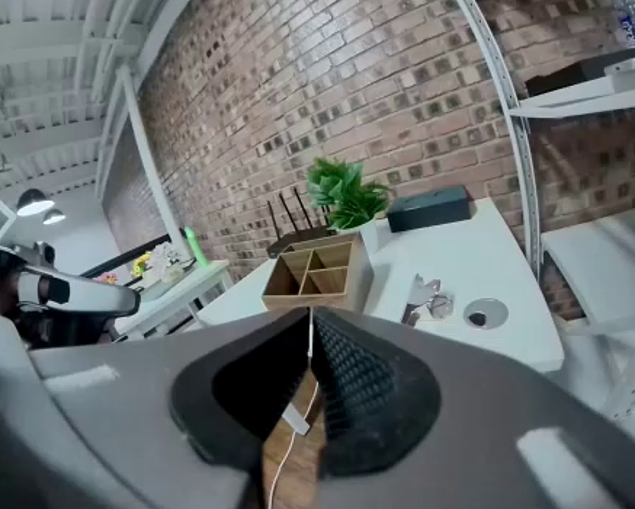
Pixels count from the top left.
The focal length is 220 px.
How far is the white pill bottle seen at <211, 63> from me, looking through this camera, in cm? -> Can't see any white pill bottle.
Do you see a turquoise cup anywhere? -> No.
